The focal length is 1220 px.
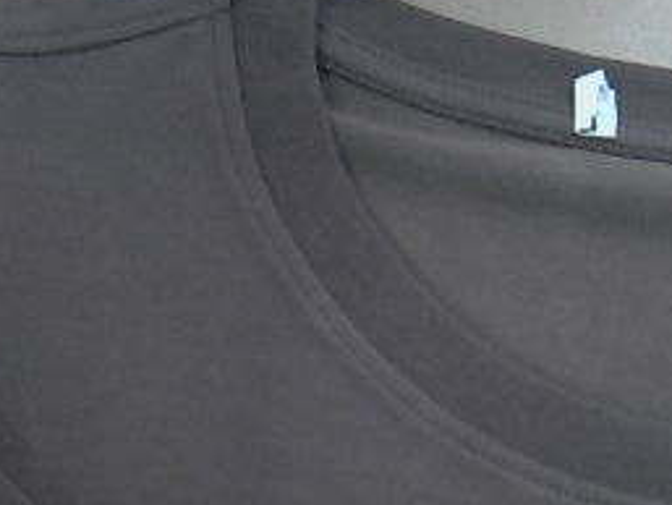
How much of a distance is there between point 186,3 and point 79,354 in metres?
0.080

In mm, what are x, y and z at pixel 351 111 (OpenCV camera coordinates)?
(3, -29, 258)

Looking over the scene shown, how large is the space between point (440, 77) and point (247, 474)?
0.318 feet

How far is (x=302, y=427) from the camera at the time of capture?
0.227 meters

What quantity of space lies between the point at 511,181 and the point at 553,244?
0.016 m

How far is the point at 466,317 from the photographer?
243 mm

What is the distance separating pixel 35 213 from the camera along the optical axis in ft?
0.768

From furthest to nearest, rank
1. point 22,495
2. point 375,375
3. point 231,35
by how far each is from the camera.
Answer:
point 231,35 > point 375,375 > point 22,495

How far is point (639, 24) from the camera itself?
281mm

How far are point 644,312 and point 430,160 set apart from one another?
0.177ft

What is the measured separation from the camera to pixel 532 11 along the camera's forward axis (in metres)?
0.276

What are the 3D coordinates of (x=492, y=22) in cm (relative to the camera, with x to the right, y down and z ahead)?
(3.4, -4.9, 27.3)

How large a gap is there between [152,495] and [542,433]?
0.251 feet

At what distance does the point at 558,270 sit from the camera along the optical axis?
25.2cm

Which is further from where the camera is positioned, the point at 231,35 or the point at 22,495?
the point at 231,35

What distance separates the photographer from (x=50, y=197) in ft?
0.775

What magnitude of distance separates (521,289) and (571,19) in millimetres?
66

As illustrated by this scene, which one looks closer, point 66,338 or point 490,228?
point 66,338

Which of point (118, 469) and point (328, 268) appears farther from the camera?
point (328, 268)

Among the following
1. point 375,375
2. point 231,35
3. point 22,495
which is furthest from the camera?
point 231,35

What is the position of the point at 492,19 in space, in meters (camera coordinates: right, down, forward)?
(0.034, -0.050, 0.273)

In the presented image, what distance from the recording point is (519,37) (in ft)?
0.895

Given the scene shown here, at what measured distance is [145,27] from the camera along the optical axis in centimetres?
25.6
